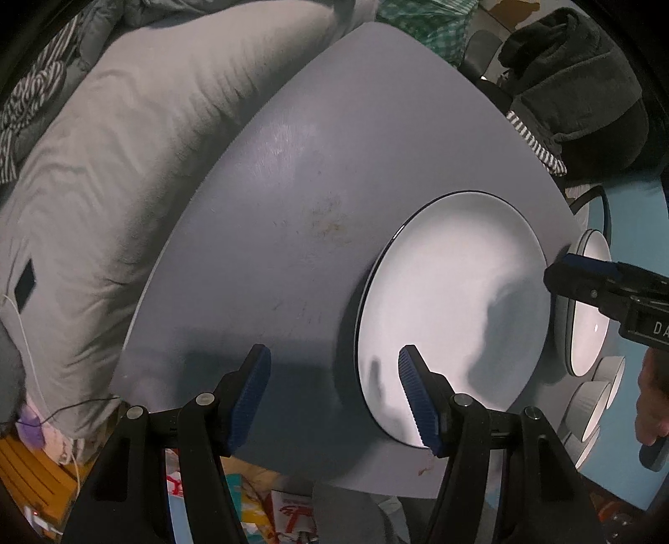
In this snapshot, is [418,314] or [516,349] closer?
[418,314]

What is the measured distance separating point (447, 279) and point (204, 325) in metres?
0.141

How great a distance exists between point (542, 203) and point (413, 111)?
169 mm

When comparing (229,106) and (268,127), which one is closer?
(268,127)

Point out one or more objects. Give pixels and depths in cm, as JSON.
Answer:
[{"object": "grey table", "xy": [271, 218], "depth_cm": 13.5}, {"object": "white plate", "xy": [452, 317], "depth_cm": 14.3}]

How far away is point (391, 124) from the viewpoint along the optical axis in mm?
147

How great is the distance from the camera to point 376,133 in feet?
0.476

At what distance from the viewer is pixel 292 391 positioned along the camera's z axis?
0.145 meters

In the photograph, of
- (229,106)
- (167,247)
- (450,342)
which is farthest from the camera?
(229,106)

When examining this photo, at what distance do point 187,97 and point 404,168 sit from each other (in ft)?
1.493

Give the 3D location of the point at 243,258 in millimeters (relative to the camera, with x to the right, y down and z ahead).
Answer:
(-49, -13, 134)

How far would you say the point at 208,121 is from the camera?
39.3 centimetres

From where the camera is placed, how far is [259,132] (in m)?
0.129

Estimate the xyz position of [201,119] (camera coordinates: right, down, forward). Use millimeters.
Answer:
(-256, -314, 377)

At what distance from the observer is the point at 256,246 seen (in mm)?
135

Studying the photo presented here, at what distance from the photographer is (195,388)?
0.131 meters

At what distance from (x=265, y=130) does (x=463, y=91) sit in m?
0.180

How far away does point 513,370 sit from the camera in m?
0.152
